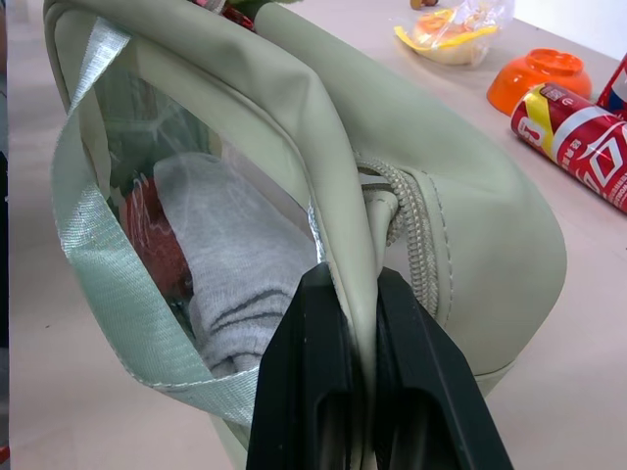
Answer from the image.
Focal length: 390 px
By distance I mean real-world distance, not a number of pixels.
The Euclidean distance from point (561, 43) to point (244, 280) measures 69.9cm.
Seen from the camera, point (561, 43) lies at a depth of 60.5cm.
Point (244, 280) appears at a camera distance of 14.8cm.
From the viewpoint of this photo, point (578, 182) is 33.9cm away.
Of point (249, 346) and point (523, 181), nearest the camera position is point (523, 181).
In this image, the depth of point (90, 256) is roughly 13.9cm.
